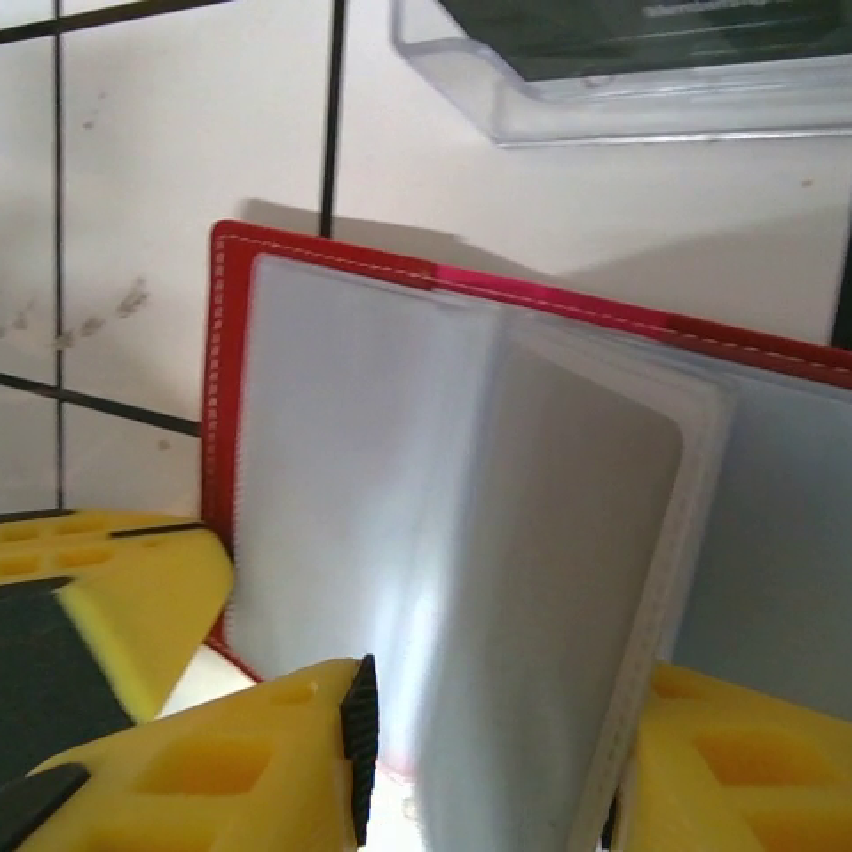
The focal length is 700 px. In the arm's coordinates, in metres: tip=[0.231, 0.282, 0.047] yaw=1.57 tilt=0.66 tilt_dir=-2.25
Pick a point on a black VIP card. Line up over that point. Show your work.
Black VIP card: at (551, 39)
Spot straight below the gripper: (589, 612)
Offset right in the picture ≈ 0.002 m
Offset up in the picture ≈ 0.091 m
Picture right, in the arm's axes = (cos(yaw), sin(yaw)) = (cos(1.57), sin(1.57)) = (0.001, 1.000)
Picture up, in the arm's axes = (-sin(yaw), cos(yaw)) = (-1.000, 0.001)
Move = offset right * picture right + offset up * picture up = 0.002 * (0.001, 1.000) + 0.091 * (-1.000, 0.001) = (-0.091, 0.002) m
Target = tip + move = (0.231, 0.282) + (-0.091, 0.002) = (0.140, 0.284) m
Length of the move = sqrt((-0.091)^2 + 0.002^2) = 0.091 m
Lined up already (within 0.02 m)? 0.091 >= 0.02, so no
